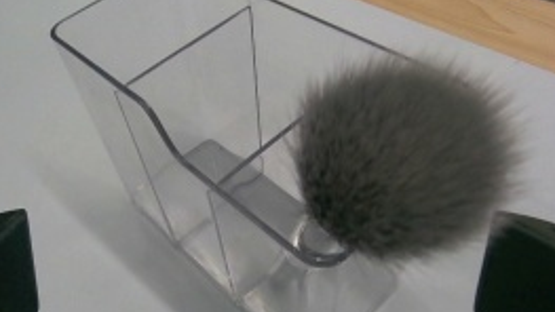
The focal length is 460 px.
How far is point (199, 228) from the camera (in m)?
0.17
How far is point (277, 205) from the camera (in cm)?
16.6
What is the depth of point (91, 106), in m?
0.18
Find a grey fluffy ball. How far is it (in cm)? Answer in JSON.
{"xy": [406, 150], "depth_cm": 5.7}
